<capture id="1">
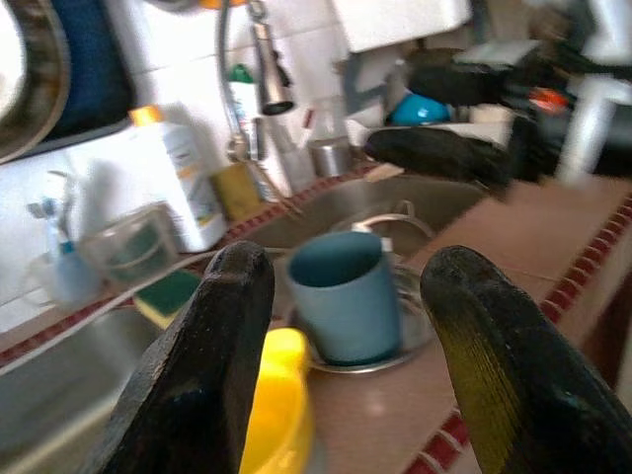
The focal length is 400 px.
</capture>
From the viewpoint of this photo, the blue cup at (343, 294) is 27.5 centimetres away.
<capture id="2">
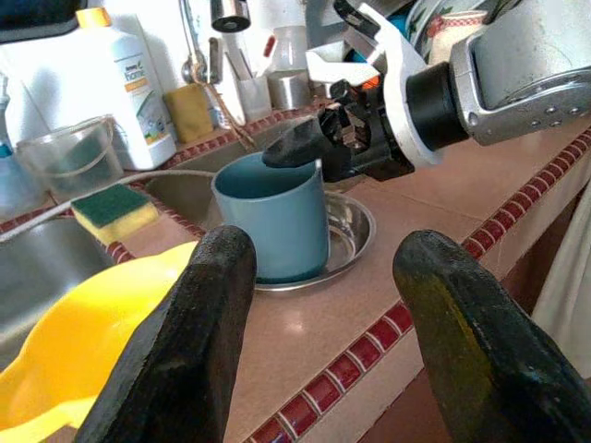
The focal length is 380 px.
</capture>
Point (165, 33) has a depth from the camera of 63.4 centimetres.
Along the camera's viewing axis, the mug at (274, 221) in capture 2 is 25.4 centimetres out.
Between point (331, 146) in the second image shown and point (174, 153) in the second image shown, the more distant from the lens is point (174, 153) in the second image shown.
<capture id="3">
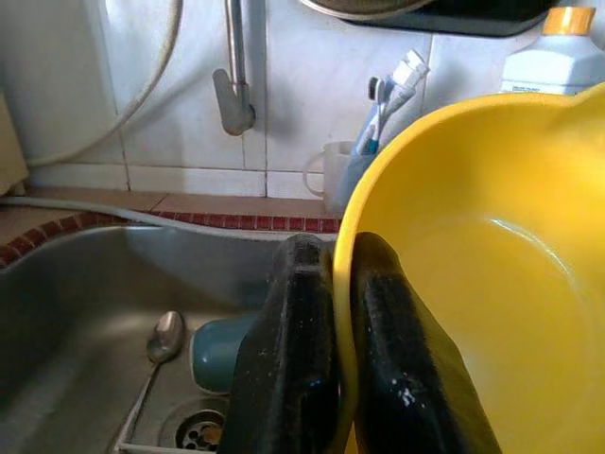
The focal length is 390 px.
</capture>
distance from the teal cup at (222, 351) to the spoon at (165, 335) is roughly 12.4 centimetres
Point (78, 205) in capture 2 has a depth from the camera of 45.6 centimetres.
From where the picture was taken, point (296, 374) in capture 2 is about 24.0 centimetres away.
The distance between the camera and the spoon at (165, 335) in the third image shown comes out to 47.2 centimetres.
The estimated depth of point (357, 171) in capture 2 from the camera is 24.6 centimetres.
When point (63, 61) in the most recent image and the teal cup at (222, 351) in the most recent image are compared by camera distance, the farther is point (63, 61) in the most recent image.
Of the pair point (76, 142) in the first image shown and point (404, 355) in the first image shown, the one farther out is point (76, 142) in the first image shown.
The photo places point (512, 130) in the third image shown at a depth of 11.0 centimetres.
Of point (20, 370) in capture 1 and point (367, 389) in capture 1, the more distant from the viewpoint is point (20, 370) in capture 1.
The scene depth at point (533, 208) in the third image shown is 13.6 centimetres.
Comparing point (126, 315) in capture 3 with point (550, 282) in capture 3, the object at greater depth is point (126, 315) in capture 3.
